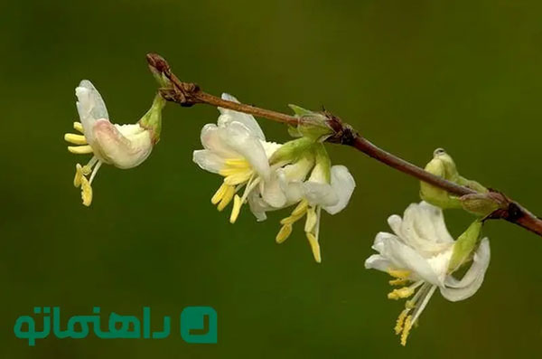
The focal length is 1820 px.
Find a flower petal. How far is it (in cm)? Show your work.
Position in the image: (406, 259)
Opposite edges: (377, 237), (441, 284)
Size in pixels = sqrt((441 - 377)^2 + (284 - 237)^2) = 79 px
Real size: about 1.4 cm
Distance = focal length * real size / size in pixels = 1820 * 1.4 / 79 = 32.3 cm
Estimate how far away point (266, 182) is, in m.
0.33
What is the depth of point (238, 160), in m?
0.33
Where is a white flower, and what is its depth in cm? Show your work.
Position in the image: (423, 261)
Opposite edges: (405, 211), (448, 299)
Size in pixels = sqrt((448 - 405)^2 + (299 - 211)^2) = 98 px
Real size: about 1.8 cm
Distance = focal length * real size / size in pixels = 1820 * 1.8 / 98 = 33.4 cm
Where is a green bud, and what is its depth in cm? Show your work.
Position in the image: (450, 174)
Opposite edges: (433, 153), (458, 208)
Size in pixels = sqrt((458 - 433)^2 + (208 - 153)^2) = 60 px
Real size: about 1.1 cm
Distance = focal length * real size / size in pixels = 1820 * 1.1 / 60 = 33.4 cm
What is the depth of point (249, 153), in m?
0.33
